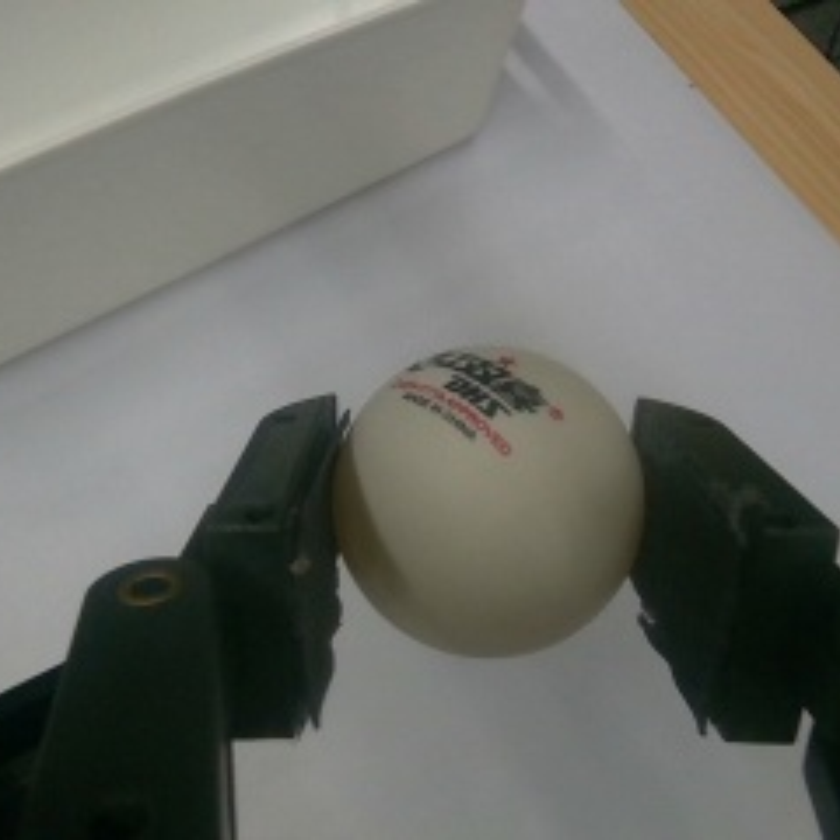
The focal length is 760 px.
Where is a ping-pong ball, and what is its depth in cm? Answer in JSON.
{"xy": [488, 467], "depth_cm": 8.4}
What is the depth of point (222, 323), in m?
0.282
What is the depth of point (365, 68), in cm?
23.4
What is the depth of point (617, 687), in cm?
25.4
